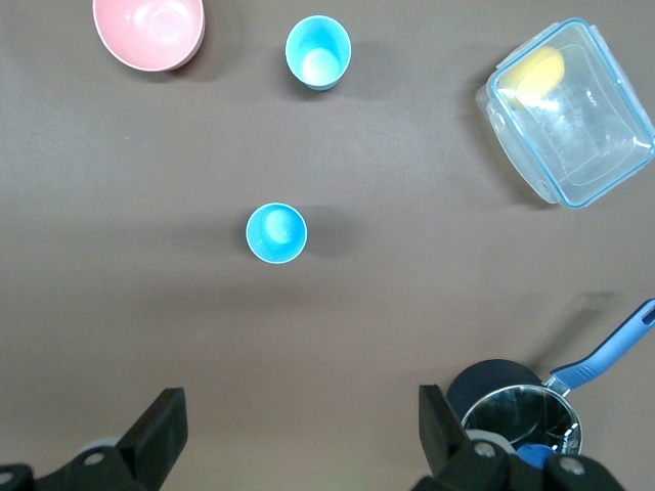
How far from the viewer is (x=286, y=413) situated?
638 millimetres

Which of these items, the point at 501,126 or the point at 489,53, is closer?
the point at 501,126

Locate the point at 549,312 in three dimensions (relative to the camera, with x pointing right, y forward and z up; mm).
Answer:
(334, 600, -100)

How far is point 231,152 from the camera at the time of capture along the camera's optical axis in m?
0.57

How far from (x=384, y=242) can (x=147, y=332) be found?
0.39 metres

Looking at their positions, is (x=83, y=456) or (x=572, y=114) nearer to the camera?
(x=83, y=456)

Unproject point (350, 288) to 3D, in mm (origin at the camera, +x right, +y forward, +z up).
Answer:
(31, 600, -63)

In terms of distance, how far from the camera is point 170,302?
0.61 meters

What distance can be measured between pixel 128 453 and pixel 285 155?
1.616ft

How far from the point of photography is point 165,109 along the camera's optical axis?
21.96 inches

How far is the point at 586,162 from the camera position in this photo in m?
0.52

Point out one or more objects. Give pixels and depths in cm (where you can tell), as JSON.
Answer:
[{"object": "clear container", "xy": [568, 113]}, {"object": "black pot", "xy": [517, 408], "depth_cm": 57.6}, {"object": "pink bowl", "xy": [150, 30], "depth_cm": 53.0}]

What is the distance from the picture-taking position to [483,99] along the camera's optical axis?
53.4 centimetres

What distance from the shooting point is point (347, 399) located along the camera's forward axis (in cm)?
63.2

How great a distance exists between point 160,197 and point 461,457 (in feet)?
1.87

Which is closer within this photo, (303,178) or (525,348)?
(303,178)

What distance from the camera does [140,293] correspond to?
1.992ft

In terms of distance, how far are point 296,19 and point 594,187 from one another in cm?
45.6
